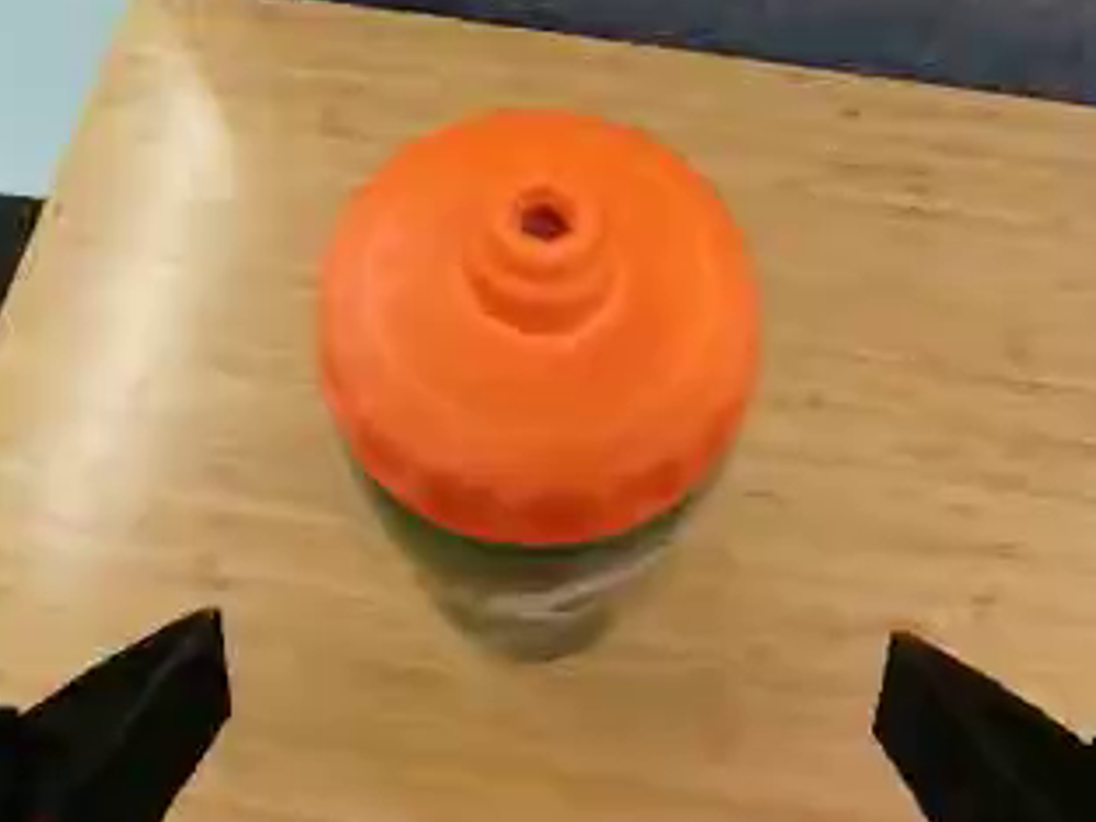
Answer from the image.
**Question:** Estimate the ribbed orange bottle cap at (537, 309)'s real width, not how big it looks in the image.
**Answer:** 6.4 cm

